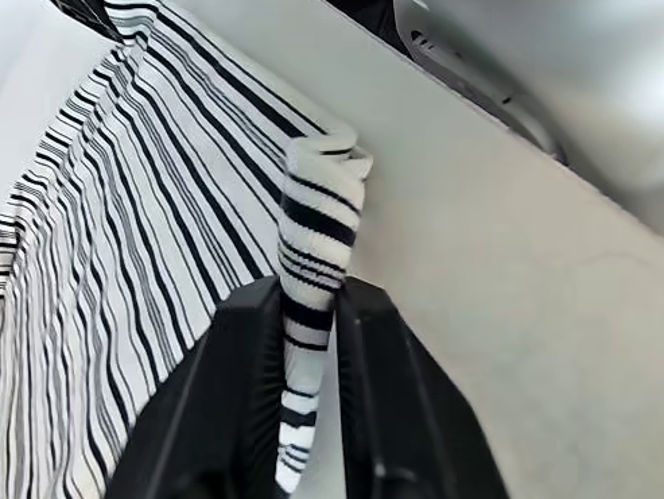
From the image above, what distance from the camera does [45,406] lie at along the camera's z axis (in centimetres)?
20.3

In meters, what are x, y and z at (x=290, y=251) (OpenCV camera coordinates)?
(-0.009, 0.000, 0.088)

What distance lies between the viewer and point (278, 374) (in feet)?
0.239

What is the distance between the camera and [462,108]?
11.8 cm

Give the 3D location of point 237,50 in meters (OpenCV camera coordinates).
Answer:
(-0.041, -0.086, 0.180)

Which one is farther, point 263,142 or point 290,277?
point 263,142

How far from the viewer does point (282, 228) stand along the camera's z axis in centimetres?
8.7

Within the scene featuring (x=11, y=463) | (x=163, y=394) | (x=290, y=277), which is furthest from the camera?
(x=11, y=463)

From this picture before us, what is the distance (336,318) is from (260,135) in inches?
3.87

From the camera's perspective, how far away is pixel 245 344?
66 millimetres

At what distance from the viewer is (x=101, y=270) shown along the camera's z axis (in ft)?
0.654

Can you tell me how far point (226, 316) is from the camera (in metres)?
0.071

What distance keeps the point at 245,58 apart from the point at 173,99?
57 mm

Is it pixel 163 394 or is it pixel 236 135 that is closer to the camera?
pixel 163 394

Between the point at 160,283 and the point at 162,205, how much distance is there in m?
0.035

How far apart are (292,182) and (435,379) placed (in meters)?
0.048

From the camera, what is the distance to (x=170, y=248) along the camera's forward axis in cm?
17.1

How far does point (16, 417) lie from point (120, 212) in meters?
0.138

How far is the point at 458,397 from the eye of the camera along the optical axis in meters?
0.062

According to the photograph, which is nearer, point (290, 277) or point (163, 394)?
point (163, 394)

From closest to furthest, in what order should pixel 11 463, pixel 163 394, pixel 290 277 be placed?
pixel 163 394, pixel 290 277, pixel 11 463

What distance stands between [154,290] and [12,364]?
0.467 feet

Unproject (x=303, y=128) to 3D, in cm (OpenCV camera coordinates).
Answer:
(-1.0, -4.1, 14.1)
